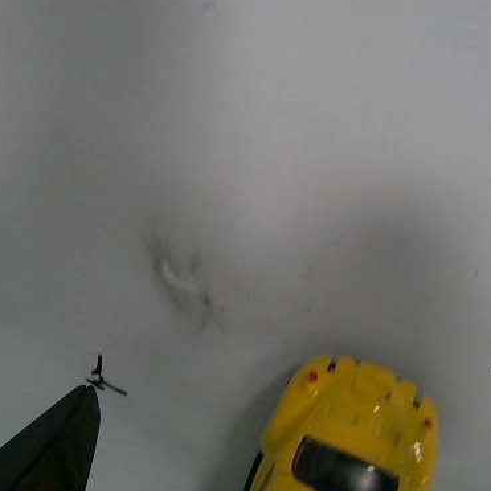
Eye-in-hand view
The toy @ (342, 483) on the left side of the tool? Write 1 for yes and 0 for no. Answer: 0
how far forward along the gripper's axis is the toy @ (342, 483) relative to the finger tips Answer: 0.6 centimeters
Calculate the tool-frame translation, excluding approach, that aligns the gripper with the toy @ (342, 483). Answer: 1.2 centimeters right / 3.5 centimeters down
